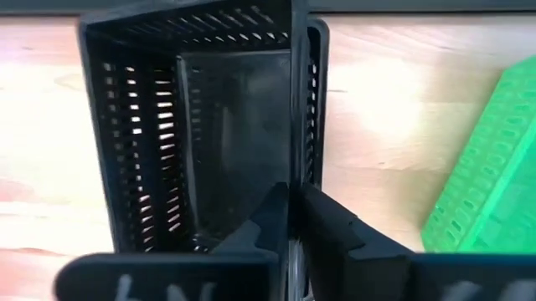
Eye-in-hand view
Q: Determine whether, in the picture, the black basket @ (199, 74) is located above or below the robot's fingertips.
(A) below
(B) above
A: (B) above
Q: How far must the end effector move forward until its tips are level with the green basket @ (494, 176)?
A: 0.9 inches
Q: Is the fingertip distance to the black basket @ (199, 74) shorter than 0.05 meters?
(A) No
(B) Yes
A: (A) No
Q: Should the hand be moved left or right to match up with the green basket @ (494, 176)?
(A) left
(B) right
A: (B) right
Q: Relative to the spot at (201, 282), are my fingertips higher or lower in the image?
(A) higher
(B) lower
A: (A) higher
